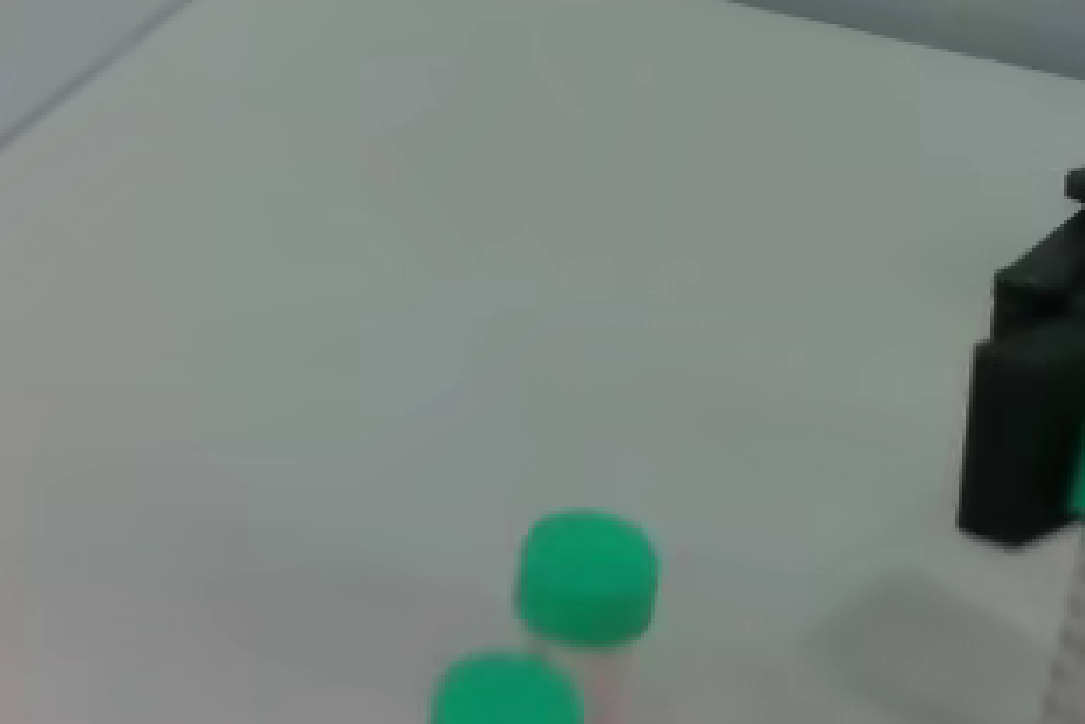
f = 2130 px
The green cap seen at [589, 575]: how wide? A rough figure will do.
2 centimetres or so.
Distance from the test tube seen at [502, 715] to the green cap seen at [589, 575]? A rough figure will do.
Estimated: 3 centimetres.
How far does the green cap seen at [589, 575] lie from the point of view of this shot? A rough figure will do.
31 centimetres.
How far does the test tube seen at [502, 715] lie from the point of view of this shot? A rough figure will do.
The depth is 28 centimetres.
